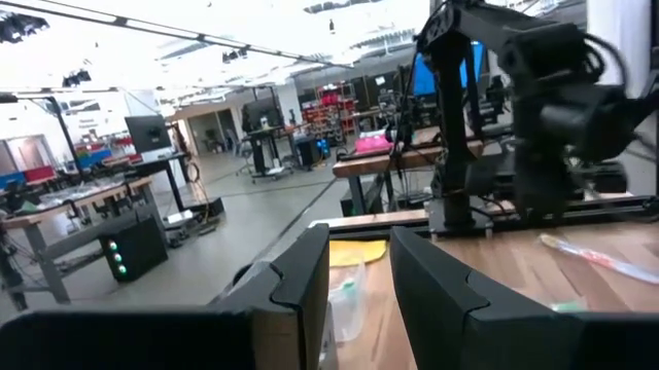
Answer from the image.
**Question:** Distance of the surface at (x=15, y=81) relative to the surface at (x=618, y=124)? Measure in feet. Number only.
**Answer:** 21.1

**Question:** In terms of depth, which comes first from the camera: the surface at (x=630, y=109) or the surface at (x=89, y=254)?
**Answer:** surface at (x=630, y=109)

**Question:** Depth comparison between the surface at (x=637, y=291) and the surface at (x=339, y=54): which is farther?
**Answer:** surface at (x=339, y=54)

**Question:** farther from camera: the surface at (x=15, y=81) than the surface at (x=618, y=124)? Return a boolean.
**Answer:** True

**Question:** What distance separates the surface at (x=231, y=178) from the camera? Measure in feet. Number only.
**Answer:** 21.3

**Question:** Quick check: how far is the surface at (x=231, y=178) from the surface at (x=339, y=54)? Measure in feet. Number only.
**Answer:** 10.3

